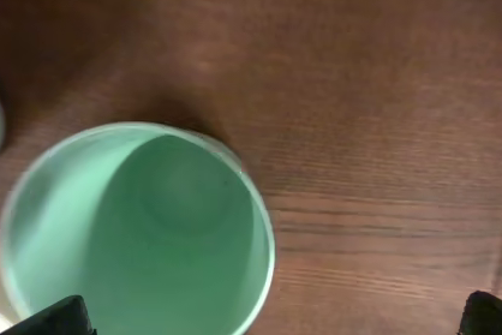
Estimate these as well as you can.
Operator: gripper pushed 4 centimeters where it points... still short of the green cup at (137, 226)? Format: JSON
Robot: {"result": true}
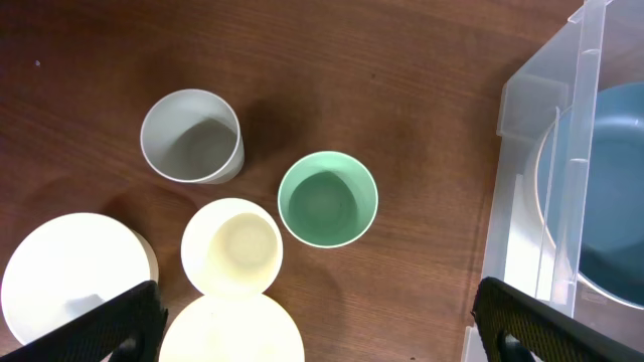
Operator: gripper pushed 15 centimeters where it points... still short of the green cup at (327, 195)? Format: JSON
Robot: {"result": true}
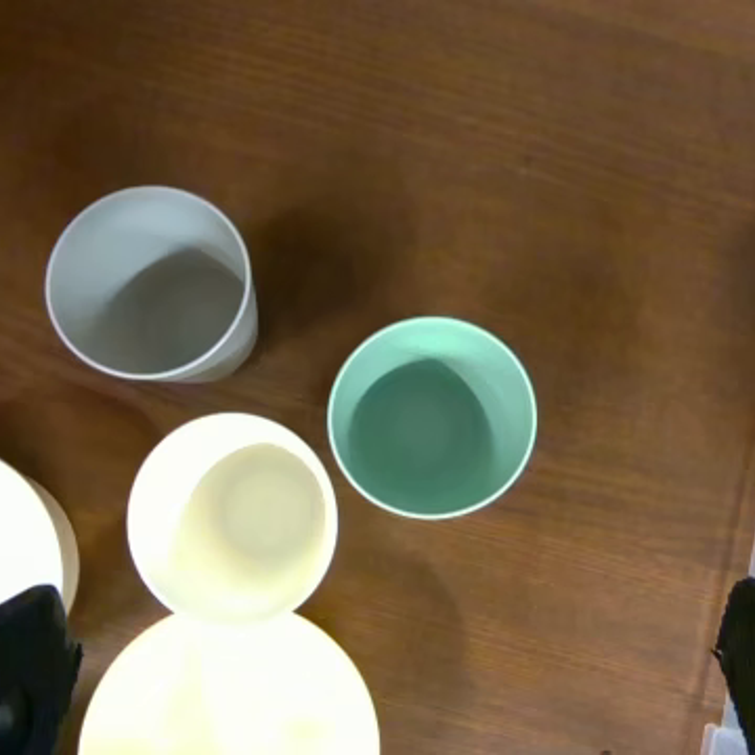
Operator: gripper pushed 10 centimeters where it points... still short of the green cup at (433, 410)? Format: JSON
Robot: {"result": true}
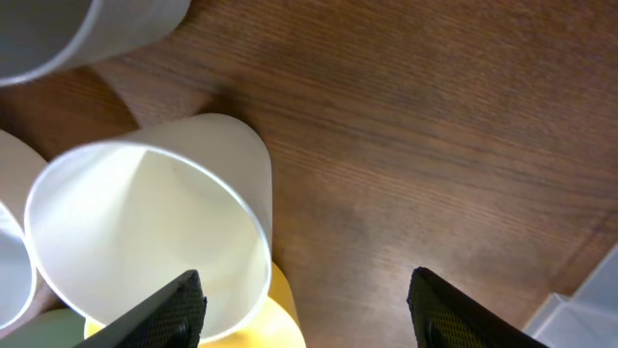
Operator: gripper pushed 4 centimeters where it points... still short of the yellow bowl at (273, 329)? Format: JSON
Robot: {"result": true}
